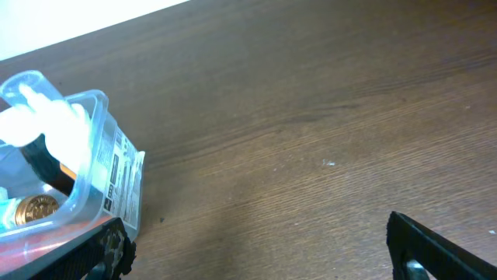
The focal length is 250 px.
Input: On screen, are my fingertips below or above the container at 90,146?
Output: below
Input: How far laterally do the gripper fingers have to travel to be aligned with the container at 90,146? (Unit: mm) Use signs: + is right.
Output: -126
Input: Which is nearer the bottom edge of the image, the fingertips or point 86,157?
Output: the fingertips
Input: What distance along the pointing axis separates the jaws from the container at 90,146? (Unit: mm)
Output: 109
